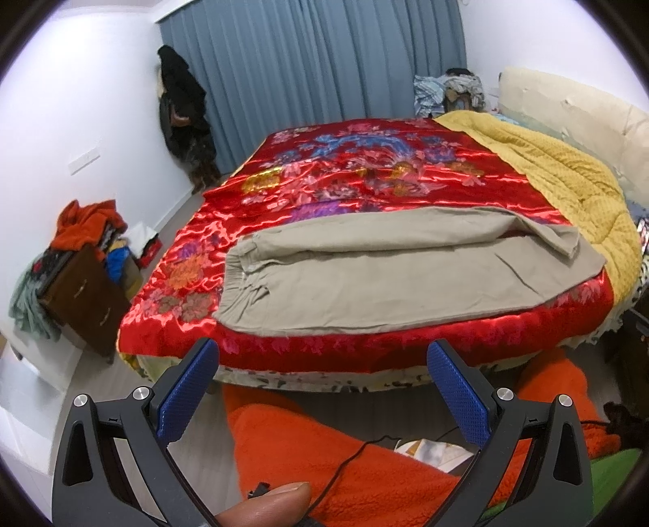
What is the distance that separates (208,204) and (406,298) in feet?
2.67

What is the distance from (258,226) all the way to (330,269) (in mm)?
297

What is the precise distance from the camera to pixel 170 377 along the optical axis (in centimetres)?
8.0

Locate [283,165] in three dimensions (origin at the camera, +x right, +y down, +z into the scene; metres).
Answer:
(-0.147, -0.405, 0.913)

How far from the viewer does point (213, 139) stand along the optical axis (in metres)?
2.41

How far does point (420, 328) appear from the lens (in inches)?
14.33

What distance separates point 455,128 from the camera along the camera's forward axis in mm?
1272

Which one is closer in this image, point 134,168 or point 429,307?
point 429,307

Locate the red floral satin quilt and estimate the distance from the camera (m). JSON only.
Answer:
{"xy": [325, 178], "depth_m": 0.771}

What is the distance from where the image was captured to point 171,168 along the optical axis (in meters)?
2.14

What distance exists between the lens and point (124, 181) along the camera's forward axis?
1.52 metres

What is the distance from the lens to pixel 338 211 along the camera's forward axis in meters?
0.65

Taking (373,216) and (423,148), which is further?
(423,148)

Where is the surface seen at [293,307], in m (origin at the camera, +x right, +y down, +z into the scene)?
(-0.046, 0.067, 0.422)

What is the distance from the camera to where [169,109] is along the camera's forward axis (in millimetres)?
1771

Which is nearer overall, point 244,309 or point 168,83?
point 244,309

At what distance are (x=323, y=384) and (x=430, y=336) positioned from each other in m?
0.23

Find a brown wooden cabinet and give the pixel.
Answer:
(87, 296)

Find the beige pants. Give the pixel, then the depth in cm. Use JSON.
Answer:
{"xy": [357, 275], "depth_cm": 46.2}

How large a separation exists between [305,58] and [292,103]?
1.723ft
